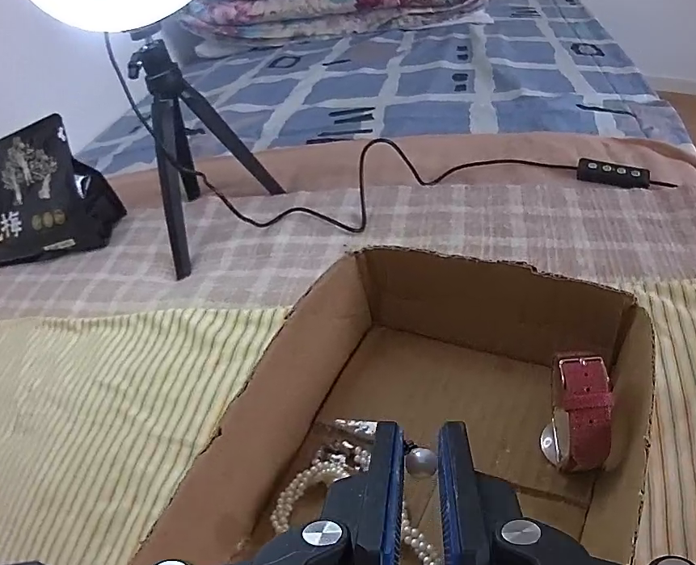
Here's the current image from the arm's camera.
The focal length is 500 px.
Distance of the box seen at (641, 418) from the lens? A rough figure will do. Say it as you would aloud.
Seven inches.
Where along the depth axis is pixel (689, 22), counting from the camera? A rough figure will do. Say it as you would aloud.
Forty-four inches.
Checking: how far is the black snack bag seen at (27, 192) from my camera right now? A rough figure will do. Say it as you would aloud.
Eighteen inches.
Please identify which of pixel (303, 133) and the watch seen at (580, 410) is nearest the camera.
The watch seen at (580, 410).
